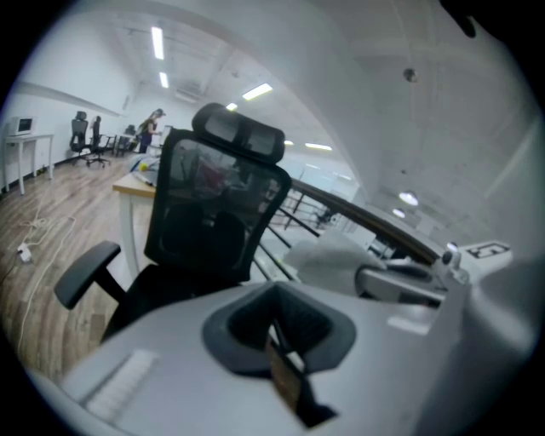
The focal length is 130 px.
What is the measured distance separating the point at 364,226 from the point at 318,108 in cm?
186.1

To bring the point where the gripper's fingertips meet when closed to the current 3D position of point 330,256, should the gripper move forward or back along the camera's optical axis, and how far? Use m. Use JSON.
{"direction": "forward", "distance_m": 0.031}

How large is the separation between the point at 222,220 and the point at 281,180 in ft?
0.932

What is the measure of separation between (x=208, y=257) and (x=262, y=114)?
4887 mm

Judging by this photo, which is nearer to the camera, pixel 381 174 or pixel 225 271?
pixel 225 271

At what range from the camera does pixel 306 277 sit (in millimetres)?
161

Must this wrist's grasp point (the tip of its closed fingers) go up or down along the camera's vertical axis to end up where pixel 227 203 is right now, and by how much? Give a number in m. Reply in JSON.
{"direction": "up", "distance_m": 0.111}

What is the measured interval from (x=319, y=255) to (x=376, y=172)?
4.786 meters

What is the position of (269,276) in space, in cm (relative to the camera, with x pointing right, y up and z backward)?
(-3.2, -47.3, -99.0)

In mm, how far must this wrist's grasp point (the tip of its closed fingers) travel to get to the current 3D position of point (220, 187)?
423

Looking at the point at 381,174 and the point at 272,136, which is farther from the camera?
the point at 381,174

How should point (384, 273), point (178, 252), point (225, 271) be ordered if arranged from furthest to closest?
point (225, 271) → point (178, 252) → point (384, 273)

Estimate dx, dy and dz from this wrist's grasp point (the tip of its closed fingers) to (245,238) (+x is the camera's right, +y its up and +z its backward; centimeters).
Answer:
(-12.1, -2.9, -39.7)

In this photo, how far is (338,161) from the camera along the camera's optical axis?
4.483m

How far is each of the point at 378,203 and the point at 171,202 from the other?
6.284 m

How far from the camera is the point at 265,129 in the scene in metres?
0.447

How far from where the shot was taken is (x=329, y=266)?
144mm

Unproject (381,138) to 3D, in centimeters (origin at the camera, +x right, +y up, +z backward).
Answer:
(243.9, 182.3, -210.0)

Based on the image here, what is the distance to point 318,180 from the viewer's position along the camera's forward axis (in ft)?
15.830

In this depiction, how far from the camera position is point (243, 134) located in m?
0.433

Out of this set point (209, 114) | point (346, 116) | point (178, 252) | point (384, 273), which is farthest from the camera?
point (346, 116)

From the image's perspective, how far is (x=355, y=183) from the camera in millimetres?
4242

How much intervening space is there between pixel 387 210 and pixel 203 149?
626.7cm

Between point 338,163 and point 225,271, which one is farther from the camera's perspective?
point 338,163

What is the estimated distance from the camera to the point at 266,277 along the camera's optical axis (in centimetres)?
98.5

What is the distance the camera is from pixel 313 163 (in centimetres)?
509.5

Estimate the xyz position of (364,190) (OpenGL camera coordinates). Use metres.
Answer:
(3.426, 1.071, -4.195)
